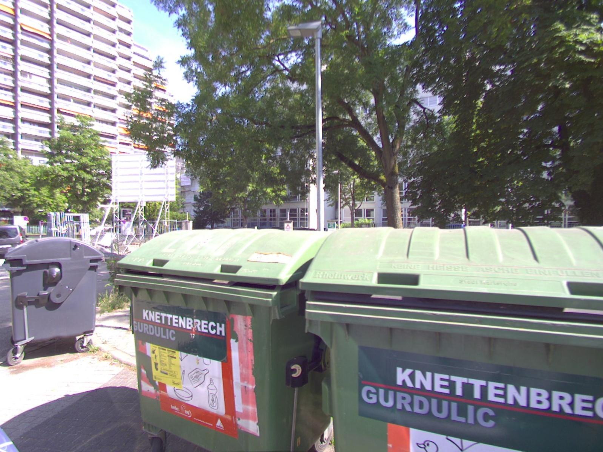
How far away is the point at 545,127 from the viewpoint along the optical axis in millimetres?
12605

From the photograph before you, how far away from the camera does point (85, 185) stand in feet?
112

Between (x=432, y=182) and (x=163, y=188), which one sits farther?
(x=163, y=188)

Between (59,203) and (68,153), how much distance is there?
24.0 meters

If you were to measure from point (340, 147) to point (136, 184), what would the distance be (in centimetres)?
1774

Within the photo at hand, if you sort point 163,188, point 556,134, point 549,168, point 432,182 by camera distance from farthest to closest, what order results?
point 163,188 > point 556,134 > point 432,182 > point 549,168

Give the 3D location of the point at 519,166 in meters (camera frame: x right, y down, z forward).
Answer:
(7.43, -1.98, 13.49)

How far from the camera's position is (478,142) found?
17578 millimetres

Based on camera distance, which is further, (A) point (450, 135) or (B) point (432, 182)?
(A) point (450, 135)

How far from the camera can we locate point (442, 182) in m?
14.9

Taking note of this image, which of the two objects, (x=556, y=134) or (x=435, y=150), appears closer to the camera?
(x=556, y=134)

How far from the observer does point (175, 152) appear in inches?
383

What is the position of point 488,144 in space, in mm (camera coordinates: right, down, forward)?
(7502, -3218, 15798)

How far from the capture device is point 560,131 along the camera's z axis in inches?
594

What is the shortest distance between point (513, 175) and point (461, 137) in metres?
3.41

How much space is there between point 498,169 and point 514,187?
2.63 feet

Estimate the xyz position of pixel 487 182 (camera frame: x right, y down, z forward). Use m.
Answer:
(8.11, -1.84, 17.14)

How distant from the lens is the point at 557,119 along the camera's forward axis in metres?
12.7

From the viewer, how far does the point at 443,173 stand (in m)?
15.6

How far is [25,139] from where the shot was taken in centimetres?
6650

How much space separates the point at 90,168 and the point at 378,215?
34.5 m

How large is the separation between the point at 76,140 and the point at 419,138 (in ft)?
90.1

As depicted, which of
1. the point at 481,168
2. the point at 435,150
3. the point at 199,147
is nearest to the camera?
the point at 199,147
